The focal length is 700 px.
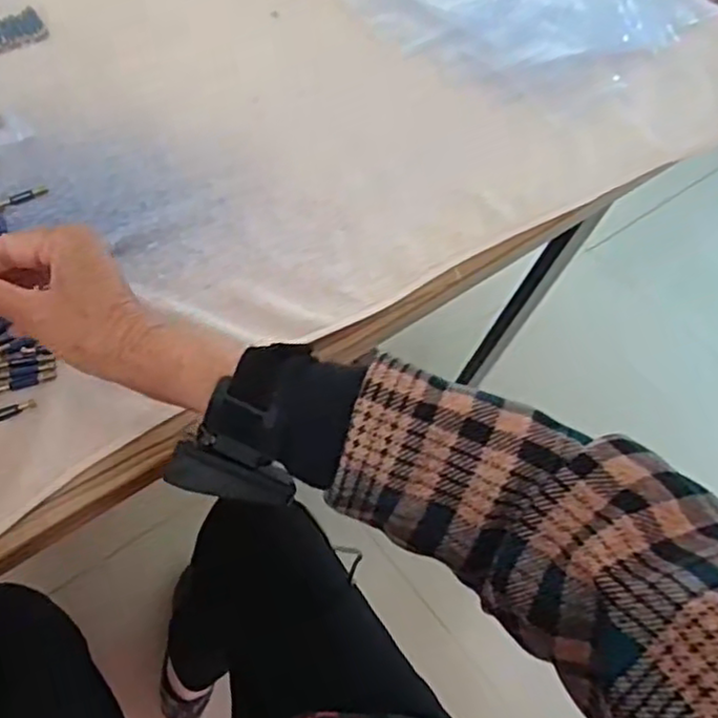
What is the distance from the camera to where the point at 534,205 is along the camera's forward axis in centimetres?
58.6

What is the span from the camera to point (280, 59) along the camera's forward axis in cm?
63.3

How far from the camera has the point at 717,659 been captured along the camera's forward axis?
0.26 meters

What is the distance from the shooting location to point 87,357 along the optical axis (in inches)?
13.53

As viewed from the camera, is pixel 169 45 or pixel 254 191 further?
pixel 169 45

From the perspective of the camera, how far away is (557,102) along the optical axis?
634 millimetres

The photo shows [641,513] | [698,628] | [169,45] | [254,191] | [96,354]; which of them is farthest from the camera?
[169,45]

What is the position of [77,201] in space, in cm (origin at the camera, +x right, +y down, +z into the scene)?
(-21.7, -12.1, 50.5)

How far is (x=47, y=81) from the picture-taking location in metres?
0.57

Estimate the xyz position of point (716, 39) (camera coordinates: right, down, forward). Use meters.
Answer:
(0.301, -0.283, 0.719)

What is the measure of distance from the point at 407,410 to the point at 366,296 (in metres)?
0.19

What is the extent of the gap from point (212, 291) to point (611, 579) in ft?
1.01

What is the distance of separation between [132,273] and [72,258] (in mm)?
130

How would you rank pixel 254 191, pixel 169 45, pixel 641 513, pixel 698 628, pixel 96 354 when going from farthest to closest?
pixel 169 45
pixel 254 191
pixel 96 354
pixel 641 513
pixel 698 628

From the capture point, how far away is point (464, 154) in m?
0.60

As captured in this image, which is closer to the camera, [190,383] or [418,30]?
[190,383]

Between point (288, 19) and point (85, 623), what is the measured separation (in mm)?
812

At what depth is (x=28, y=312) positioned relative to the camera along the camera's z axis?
34.6 centimetres

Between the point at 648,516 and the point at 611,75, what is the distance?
18.56 inches

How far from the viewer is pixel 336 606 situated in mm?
649

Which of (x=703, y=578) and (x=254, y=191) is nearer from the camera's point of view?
(x=703, y=578)

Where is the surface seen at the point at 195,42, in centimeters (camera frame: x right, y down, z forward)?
(-15.4, -28.9, 63.0)

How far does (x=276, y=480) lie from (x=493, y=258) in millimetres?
269
